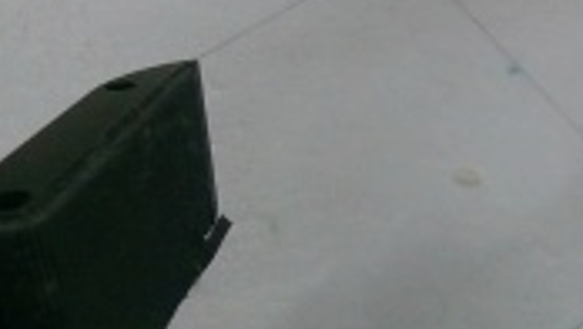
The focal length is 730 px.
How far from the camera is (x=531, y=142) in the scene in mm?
139

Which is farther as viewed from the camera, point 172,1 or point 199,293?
point 172,1

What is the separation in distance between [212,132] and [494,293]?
0.064 m

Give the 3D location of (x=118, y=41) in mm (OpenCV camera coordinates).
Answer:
(-35, -26, 166)

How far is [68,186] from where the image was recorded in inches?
2.84

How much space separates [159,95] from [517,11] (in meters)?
0.096

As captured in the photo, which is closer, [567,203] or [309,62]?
[567,203]

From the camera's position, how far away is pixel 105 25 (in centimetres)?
16.8

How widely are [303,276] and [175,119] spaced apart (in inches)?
2.15

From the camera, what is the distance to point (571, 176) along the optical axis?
0.135 m

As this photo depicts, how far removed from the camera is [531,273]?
12.7 centimetres

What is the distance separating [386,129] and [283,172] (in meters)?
0.022

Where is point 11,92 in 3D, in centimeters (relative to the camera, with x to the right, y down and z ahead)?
(-5.5, -1.5, 16.4)

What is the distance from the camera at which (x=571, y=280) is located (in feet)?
0.412

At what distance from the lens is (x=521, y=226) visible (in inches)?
5.19

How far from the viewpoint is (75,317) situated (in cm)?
7.2

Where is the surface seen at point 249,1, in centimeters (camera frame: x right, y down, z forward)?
(-0.8, -3.6, 16.6)

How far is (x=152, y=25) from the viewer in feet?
0.547
